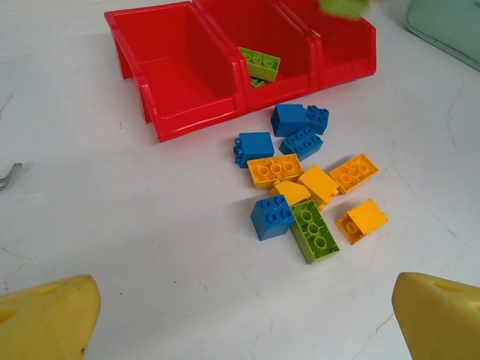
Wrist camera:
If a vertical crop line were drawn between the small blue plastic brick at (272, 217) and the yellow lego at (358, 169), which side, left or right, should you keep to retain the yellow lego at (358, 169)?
right

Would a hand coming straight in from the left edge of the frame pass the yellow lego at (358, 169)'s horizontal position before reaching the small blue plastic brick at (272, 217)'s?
no

